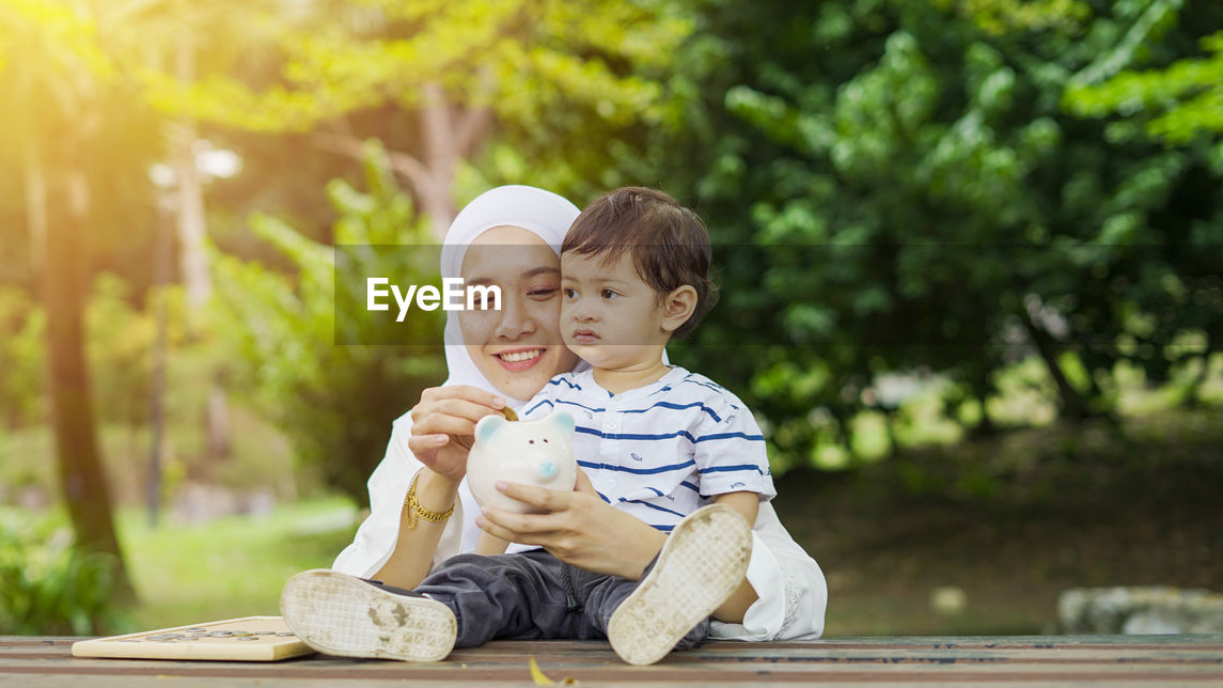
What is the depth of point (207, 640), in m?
1.722
